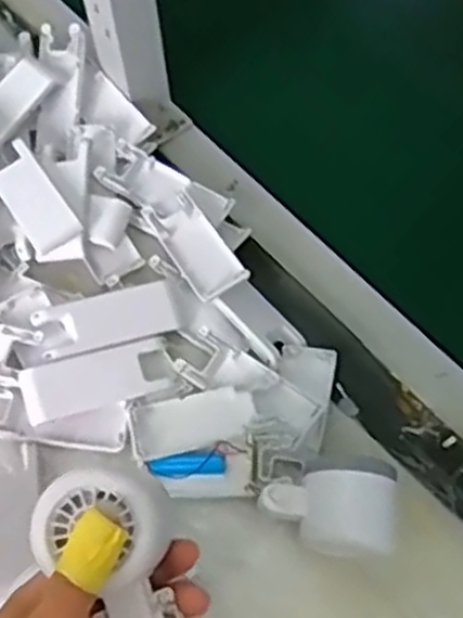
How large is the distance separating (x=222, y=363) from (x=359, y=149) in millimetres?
379

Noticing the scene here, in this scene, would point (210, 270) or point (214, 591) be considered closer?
point (214, 591)

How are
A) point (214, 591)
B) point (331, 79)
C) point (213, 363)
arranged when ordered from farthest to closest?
1. point (331, 79)
2. point (213, 363)
3. point (214, 591)

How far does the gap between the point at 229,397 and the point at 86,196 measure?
0.193 metres

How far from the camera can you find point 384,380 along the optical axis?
57.4cm

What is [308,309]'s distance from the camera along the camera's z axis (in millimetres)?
597

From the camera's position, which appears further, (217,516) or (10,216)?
(10,216)

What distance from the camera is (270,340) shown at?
571 millimetres

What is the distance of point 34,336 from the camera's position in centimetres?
56.3

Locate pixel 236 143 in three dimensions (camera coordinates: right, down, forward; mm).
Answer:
(6, -173, 842)

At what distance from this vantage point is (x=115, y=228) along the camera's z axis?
0.607 meters

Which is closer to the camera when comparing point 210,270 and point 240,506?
point 240,506

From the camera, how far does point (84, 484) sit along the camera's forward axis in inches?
13.92

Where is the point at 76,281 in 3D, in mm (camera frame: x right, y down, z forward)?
(-119, -21, 622)

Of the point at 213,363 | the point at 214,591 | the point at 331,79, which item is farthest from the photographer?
the point at 331,79

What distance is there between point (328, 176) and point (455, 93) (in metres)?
0.155

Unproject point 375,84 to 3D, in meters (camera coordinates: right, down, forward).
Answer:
(0.149, -0.231, 0.820)

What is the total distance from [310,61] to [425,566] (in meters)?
0.527

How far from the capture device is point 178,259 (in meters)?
0.598

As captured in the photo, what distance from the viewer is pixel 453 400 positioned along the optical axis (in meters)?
0.557

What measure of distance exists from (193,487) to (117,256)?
7.47 inches

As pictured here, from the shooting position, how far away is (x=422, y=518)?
49.6 centimetres

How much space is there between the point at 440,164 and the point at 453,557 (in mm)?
476
